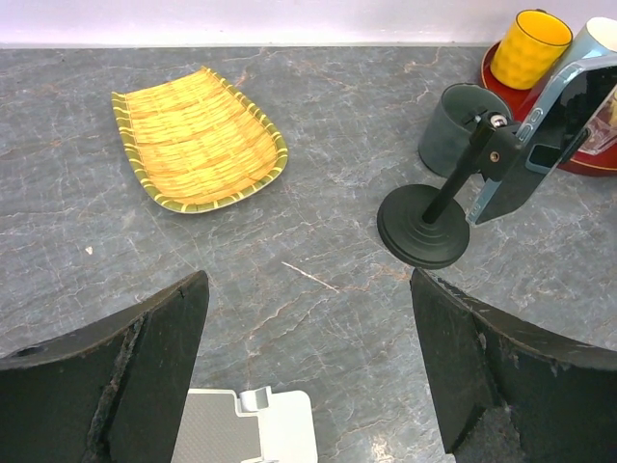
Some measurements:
Q1. Determine the 3D coordinates of the dark grey cup in the camera frame, defined as x right, y down, z forward, and express them in millimeters.
A1. 161, -123, 433

